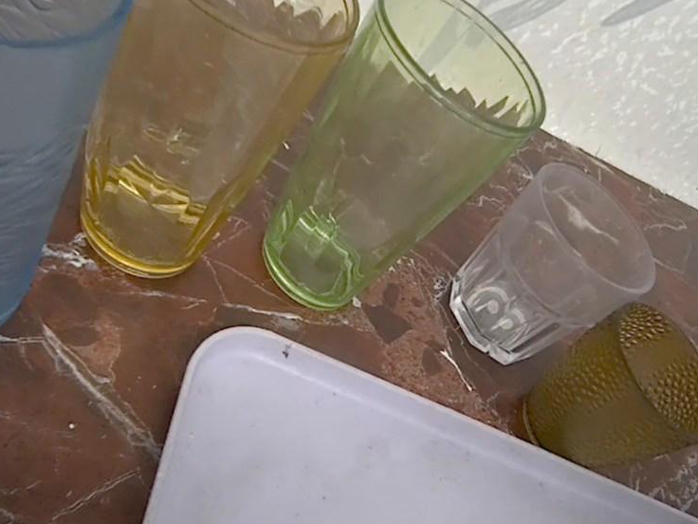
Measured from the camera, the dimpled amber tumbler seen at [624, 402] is 31.4 centimetres away.
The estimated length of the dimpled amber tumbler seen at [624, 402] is 9.2 centimetres.
